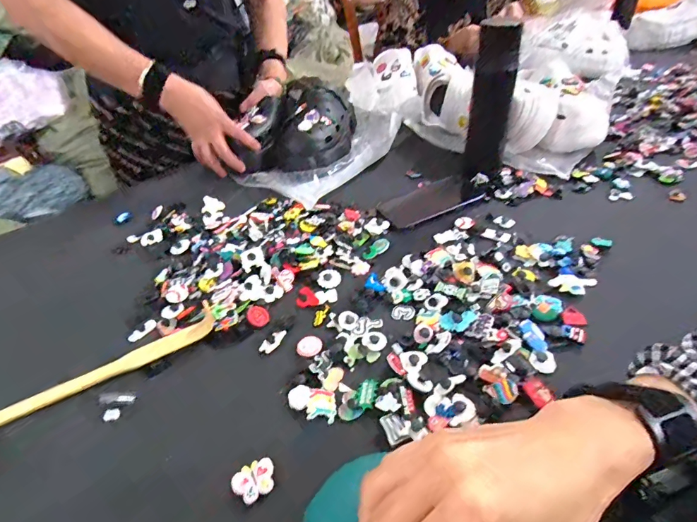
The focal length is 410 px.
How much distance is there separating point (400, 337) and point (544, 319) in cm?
16.0

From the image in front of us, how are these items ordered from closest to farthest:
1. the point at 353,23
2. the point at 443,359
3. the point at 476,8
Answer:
the point at 443,359 → the point at 476,8 → the point at 353,23

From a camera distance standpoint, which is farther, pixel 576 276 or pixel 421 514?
pixel 576 276

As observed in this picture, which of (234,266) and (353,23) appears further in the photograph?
(353,23)

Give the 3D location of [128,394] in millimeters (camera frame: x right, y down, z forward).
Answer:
(-226, 137, 416)

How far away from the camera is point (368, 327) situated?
46.5 cm

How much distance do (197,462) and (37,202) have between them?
6.507ft

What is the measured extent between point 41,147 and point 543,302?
7.467ft

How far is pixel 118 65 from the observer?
2.123ft

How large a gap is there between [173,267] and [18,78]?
76.29 inches

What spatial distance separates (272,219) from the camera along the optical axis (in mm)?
613

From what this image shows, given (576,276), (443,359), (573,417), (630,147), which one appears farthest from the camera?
(630,147)

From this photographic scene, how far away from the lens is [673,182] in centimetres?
64.7

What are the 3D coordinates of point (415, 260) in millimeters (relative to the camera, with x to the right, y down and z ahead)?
(89, -1, 539)

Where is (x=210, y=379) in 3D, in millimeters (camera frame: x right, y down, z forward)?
(-144, 124, 424)

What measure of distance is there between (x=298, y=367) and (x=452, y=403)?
15.9 centimetres

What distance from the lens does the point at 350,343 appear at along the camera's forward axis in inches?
17.63

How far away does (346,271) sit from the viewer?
1.778 feet

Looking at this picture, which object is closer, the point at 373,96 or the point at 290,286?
the point at 290,286

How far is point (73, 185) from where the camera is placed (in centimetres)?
192.3

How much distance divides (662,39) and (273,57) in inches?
46.54

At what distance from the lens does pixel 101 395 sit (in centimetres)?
41.4

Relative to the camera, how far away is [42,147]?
1908 millimetres
